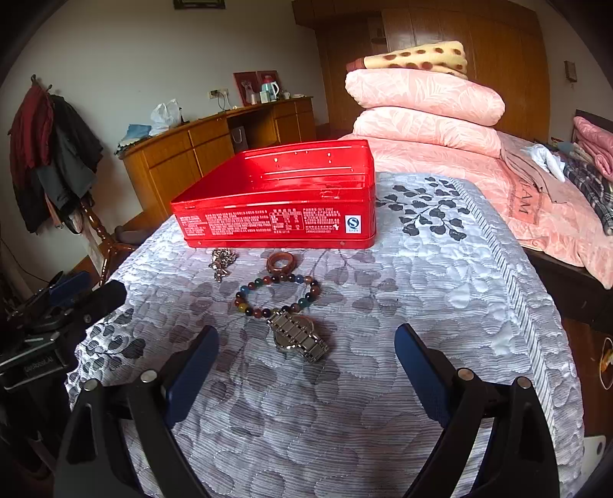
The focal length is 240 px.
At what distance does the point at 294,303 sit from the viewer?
195 mm

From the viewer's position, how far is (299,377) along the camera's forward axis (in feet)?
0.480

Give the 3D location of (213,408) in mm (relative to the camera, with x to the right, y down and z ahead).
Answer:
(-64, 102, 131)

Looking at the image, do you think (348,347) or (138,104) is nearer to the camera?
(348,347)

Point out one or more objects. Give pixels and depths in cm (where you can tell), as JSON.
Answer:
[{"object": "open red tin", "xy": [276, 222], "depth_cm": 24.1}, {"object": "steel watch", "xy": [299, 337], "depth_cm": 15.6}, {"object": "brown ring", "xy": [273, 264]}, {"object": "grey leaf-print quilt", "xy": [440, 306], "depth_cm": 16.9}, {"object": "small silver chain", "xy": [222, 261]}]

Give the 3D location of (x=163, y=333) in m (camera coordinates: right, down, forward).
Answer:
(-0.136, 0.069, 0.186)

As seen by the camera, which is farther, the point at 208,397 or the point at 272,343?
the point at 272,343

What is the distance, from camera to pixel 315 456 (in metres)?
0.102

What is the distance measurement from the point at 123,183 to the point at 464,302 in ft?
6.956

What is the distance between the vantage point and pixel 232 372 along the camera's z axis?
153 millimetres

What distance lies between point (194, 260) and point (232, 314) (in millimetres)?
116

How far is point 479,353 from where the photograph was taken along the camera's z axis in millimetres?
129

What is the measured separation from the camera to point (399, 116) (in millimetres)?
746

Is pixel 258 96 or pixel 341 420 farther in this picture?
pixel 258 96

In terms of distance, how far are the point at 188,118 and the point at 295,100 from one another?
47.68 inches

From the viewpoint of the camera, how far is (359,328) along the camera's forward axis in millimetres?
169

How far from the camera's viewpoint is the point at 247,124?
2033 mm

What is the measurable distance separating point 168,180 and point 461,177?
64.95 inches
